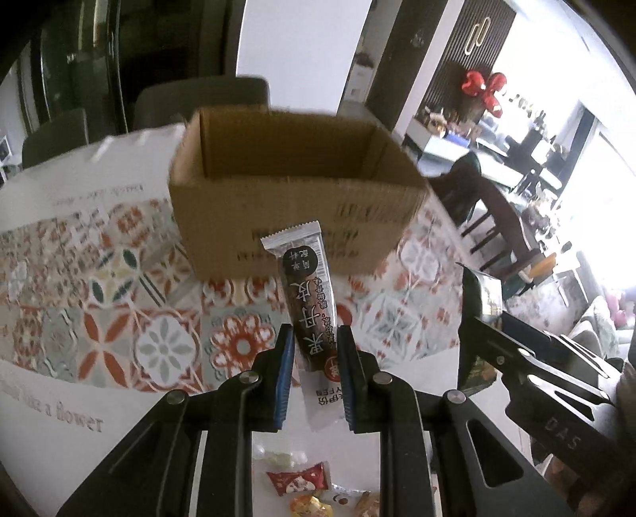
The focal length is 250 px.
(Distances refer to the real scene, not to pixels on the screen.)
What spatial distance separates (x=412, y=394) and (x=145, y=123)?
2.344 feet

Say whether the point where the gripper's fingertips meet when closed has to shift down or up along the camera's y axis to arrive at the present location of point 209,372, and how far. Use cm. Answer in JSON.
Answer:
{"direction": "down", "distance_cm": 6.8}

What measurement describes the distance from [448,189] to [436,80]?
6.519ft

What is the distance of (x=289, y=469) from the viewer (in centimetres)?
17.6

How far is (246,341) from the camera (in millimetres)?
242

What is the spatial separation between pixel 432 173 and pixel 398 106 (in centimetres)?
96.4

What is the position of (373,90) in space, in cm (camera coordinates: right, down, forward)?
(78.4, -241.6, 255.2)

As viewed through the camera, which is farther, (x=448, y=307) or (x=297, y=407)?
(x=448, y=307)

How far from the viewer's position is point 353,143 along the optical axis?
0.952ft

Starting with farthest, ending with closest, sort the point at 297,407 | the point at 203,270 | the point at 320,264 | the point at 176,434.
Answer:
the point at 203,270 > the point at 297,407 > the point at 320,264 > the point at 176,434

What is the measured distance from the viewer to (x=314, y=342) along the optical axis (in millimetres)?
115

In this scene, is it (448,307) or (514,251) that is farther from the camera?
(514,251)

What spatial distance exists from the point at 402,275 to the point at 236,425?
31.8 centimetres

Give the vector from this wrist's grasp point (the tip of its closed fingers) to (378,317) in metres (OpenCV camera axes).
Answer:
(0.078, 0.023, 0.160)

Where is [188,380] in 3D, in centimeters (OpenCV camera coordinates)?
(-12.8, 11.1, 20.5)

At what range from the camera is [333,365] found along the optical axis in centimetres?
11.6

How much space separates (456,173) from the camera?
575mm

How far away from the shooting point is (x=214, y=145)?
25.3cm

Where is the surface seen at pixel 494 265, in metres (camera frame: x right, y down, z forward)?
(0.438, -0.014, 0.481)

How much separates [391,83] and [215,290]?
316.8 cm

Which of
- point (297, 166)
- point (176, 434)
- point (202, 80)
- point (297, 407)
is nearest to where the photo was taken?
point (176, 434)

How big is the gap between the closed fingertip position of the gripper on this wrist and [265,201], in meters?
0.105

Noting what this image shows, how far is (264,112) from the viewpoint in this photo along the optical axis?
233 millimetres

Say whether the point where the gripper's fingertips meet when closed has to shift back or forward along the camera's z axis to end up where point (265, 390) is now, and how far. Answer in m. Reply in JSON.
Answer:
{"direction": "back", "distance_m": 0.057}

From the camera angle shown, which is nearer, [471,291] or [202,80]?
[471,291]

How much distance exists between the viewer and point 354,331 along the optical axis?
0.901 ft

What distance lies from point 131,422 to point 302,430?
7.13 inches
